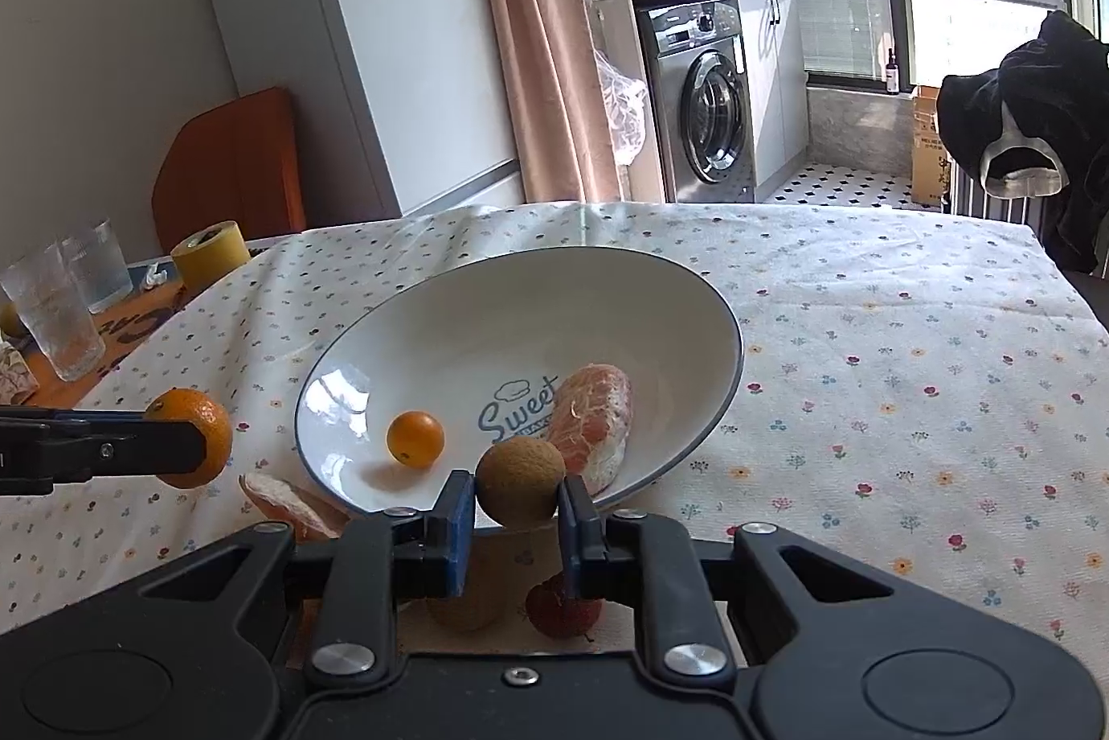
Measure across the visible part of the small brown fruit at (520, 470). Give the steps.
Real size: about 2.2 cm
Endpoints: (504, 526), (530, 437)
Apparent size = sqrt((530 - 504)^2 + (526 - 437)^2) = 93 px
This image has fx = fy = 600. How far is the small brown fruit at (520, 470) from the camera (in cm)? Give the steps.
Distance = focal length * real size / apparent size = 600 * 2.2 / 93 = 14.2 cm
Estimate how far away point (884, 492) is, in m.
0.20
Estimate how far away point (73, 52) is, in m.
0.93
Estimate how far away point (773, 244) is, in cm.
38.8
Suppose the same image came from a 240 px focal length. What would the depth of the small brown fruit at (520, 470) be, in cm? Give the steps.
Distance = focal length * real size / apparent size = 240 * 2.2 / 93 = 5.7 cm
